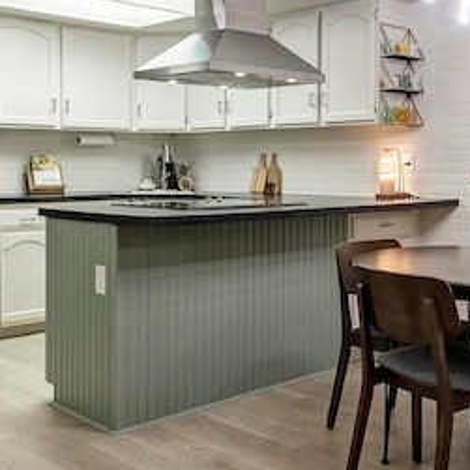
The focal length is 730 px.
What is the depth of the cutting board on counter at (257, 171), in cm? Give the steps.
Opposite edges: (262, 153), (256, 195)
True span ~ 32.3 cm
Span in the image = sqrt((262 - 256)**2 + (195 - 153)**2) = 42 px
Distance = focal length * true span / span in the image = 730 * 32.3 / 42 = 561.4 cm
